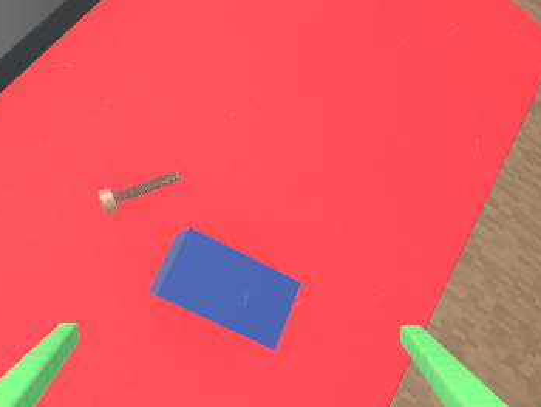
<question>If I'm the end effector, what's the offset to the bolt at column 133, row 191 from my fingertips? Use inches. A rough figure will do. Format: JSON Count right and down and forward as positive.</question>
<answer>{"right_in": -2, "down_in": -1, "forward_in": 4}</answer>
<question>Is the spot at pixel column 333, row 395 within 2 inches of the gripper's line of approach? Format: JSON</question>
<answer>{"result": false}</answer>
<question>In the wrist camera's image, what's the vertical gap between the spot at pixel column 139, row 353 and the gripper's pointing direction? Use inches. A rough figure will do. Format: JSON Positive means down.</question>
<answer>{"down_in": 2}</answer>
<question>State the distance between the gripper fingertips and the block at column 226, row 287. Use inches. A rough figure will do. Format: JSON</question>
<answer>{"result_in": 3}</answer>
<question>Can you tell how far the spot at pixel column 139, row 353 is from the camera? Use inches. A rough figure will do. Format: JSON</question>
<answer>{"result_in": 9}</answer>
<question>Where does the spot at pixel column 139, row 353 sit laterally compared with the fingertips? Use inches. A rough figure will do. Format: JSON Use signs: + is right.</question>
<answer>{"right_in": -2}</answer>
